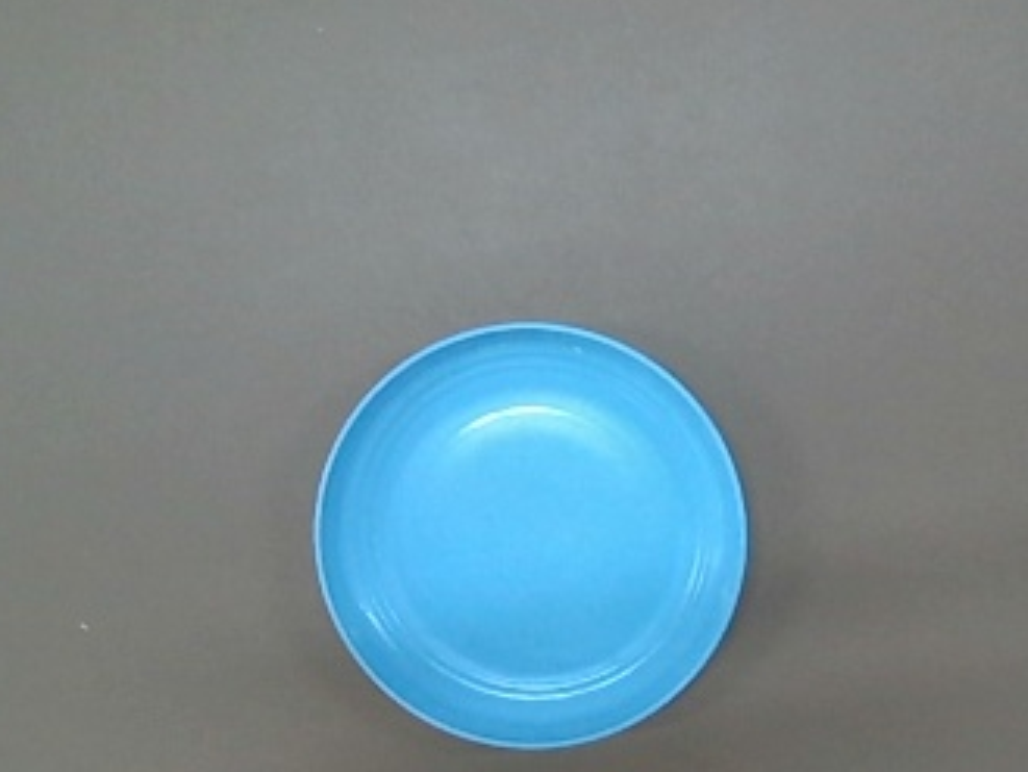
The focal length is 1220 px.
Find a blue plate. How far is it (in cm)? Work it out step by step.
Position in the image: (529, 495)
Endpoints: (317, 536), (745, 536)
Size in the image = 745 - 317 = 428 px
True size ≈ 19.6 cm
Depth = focal length * true size / size in the image = 1220 * 19.6 / 428 = 55.9 cm
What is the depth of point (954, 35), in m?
0.552
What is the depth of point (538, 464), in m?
0.568
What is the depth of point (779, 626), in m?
0.585
